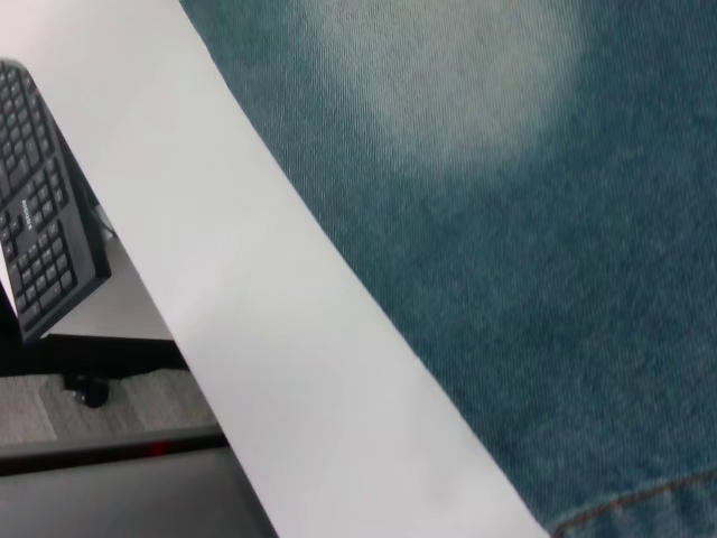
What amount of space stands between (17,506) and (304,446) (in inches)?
13.47

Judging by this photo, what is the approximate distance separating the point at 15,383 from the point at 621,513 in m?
1.884

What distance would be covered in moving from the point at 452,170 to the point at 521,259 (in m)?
0.041

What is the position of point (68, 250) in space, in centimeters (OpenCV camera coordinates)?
(-29.8, -2.0, 68.7)

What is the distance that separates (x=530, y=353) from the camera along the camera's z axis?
218 millimetres

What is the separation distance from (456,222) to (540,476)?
8.8 cm

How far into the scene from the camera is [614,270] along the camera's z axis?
0.207 m

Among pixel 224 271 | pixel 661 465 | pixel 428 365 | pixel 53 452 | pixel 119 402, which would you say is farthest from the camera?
pixel 119 402

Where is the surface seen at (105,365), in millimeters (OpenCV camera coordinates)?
(-303, 111, 797)

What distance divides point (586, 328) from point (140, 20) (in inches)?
10.51

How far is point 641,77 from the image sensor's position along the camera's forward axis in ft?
0.682

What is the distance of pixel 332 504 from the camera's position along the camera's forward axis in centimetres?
25.7

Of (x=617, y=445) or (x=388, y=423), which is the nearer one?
(x=617, y=445)

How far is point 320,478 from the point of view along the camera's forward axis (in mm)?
261

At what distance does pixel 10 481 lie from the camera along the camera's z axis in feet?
1.694

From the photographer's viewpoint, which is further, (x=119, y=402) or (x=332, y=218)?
(x=119, y=402)

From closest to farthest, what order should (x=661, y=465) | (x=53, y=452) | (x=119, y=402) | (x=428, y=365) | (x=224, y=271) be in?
1. (x=661, y=465)
2. (x=428, y=365)
3. (x=224, y=271)
4. (x=53, y=452)
5. (x=119, y=402)

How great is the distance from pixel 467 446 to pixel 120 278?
0.573 metres

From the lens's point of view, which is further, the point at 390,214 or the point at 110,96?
the point at 110,96

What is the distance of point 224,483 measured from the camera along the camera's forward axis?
2.139ft

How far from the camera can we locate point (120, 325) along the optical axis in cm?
79.3

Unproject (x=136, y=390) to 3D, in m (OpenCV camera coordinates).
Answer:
(-0.520, 0.271, 1.545)

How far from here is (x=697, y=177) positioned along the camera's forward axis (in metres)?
0.197
